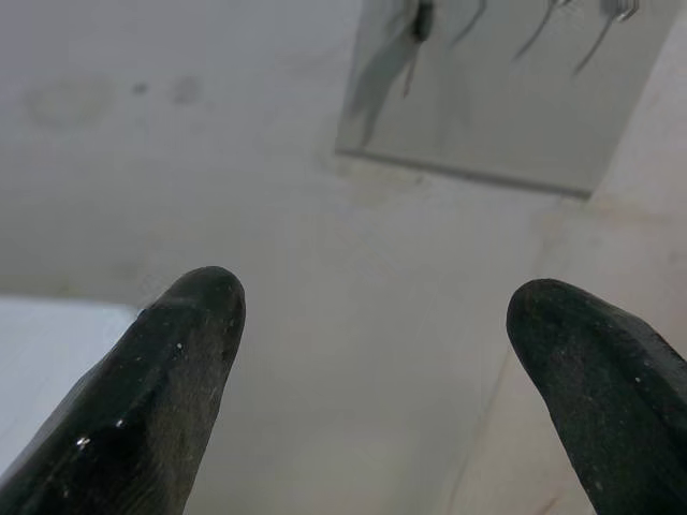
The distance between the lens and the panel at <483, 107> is 41.8 centimeters.
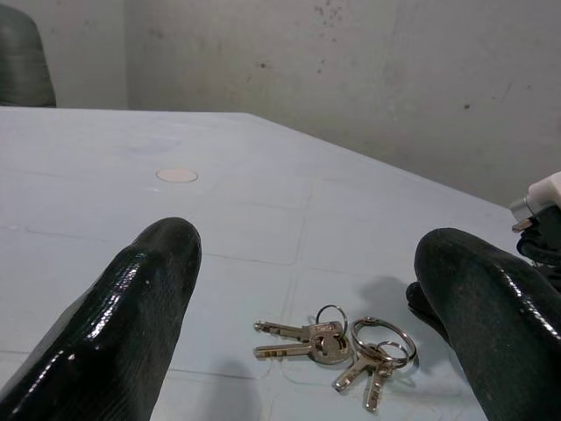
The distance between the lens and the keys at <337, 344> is 21.0 centimeters.
